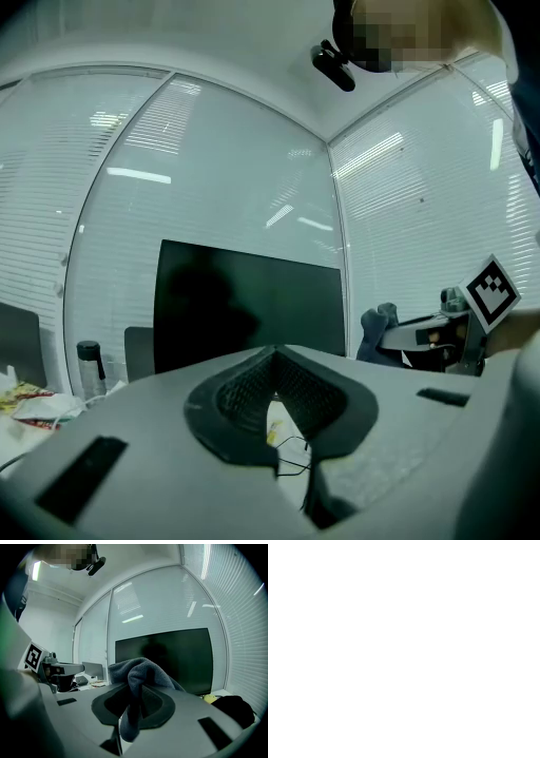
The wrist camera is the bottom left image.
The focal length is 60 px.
Operator: farther from camera: the surface at (x=124, y=684) than the surface at (x=163, y=617)? Answer yes or no.
Robot: no
Operator: What distance separates the cloth at pixel (x=140, y=668) from the camera?
Robot: 8.7 cm
Operator: Along the viewing direction, how far away is the surface at (x=123, y=607)?
Robot: 73.7 cm
Operator: Any idea how far the cloth at pixel (x=140, y=668) is from the surface at (x=165, y=684)?
Robot: 4.1 cm
Operator: Work out how far the surface at (x=165, y=684) is from the camera's viewpoint.
Robot: 7.7 cm
Operator: Is the surface at (x=184, y=643) nearer to the camera than the surface at (x=98, y=663), or the other way round?
Robot: the surface at (x=184, y=643)
Operator: I need to know: is the surface at (x=182, y=675) over 70 cm from the camera? Answer yes or no.
Robot: no
